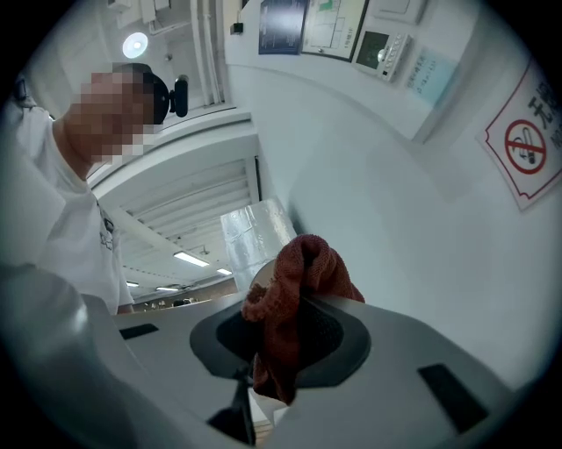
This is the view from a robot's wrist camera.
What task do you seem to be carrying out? I seem to be picking up or moving a reddish-brown cloth.
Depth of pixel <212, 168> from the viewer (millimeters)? About 1396 millimeters
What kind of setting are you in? I am indoors in a room with white walls, ceiling lights and a no-smoking sign.
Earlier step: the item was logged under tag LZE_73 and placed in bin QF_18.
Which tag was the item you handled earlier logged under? LZE_73
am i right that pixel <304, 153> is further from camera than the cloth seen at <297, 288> Yes
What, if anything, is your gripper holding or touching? A crumpled reddish-brown cloth is at my gripper.
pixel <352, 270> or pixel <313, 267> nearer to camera Pixel <313, 267>
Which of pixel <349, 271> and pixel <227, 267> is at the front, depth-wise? Pixel <349, 271>
